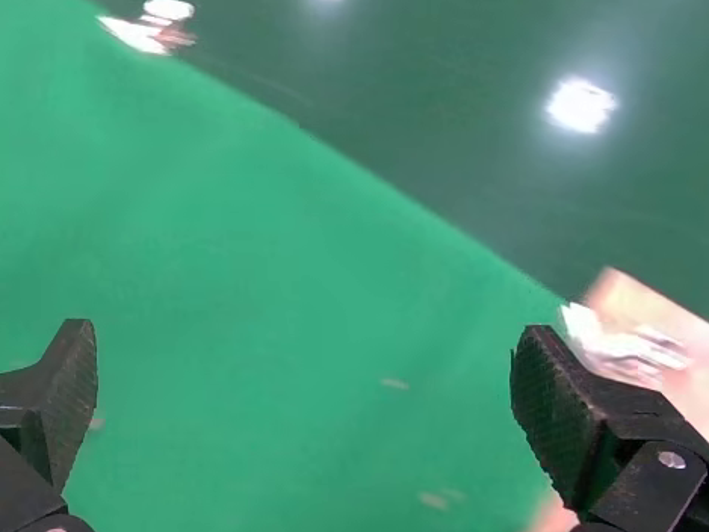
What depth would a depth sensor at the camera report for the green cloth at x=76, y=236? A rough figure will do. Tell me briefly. Roughly 506 millimetres.
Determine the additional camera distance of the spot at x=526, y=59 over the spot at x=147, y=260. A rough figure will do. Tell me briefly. Estimated 93 millimetres.
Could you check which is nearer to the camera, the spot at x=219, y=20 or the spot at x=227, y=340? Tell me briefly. the spot at x=227, y=340
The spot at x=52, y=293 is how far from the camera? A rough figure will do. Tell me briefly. It's roughly 481 millimetres from the lens.
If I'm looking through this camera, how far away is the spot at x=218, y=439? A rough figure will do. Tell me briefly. Around 429 millimetres.
